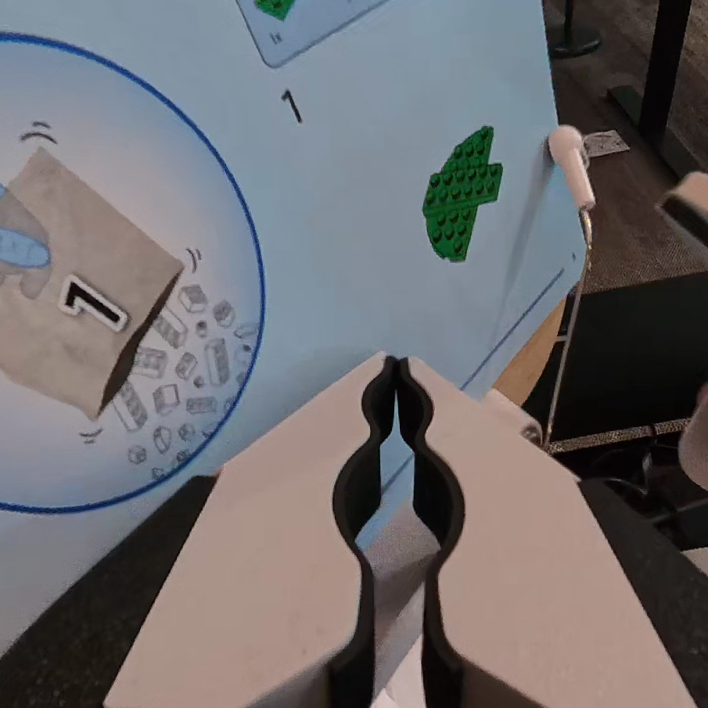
For this image, is the spot at pixel (x=253, y=172) less than 0.05 m away from the camera?
a) No b) Yes
Answer: a
What's the 3D distance the spot at pixel (x=496, y=548) to the spot at pixel (x=205, y=440)?
a) 0.03 m b) 0.04 m c) 0.02 m d) 0.06 m
Answer: d
Guess how far the spot at pixel (x=205, y=440) is from the lens.
a) 0.07 m b) 0.12 m
Answer: b
